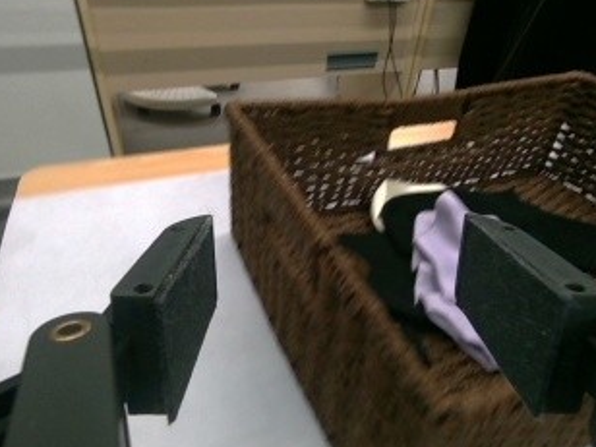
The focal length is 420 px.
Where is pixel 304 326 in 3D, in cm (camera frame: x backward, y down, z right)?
(-23.7, 5.8, 0.4)

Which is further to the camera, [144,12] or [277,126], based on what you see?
[144,12]

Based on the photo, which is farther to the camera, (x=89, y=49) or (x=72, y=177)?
(x=89, y=49)

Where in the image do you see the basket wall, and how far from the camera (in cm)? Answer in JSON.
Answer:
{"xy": [310, 269], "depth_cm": 20.6}

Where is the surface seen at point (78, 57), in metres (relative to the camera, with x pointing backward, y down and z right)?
(-1.244, -0.503, -0.664)

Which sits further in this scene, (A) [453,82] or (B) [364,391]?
(A) [453,82]

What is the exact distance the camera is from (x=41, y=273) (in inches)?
12.85

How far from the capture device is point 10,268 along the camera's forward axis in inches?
12.93

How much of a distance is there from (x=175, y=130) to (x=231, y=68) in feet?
1.75

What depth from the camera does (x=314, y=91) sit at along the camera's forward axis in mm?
2252

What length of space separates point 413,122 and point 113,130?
1296 mm

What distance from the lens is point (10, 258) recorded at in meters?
0.34

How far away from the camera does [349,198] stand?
40.5 centimetres

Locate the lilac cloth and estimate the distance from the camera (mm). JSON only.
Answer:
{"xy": [440, 260], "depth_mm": 325}

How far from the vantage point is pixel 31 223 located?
1.222 feet

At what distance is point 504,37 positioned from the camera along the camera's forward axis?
1527 millimetres

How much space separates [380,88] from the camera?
1829 millimetres

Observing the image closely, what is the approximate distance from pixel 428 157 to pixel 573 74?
0.607ft

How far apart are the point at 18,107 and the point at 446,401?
4.917 feet
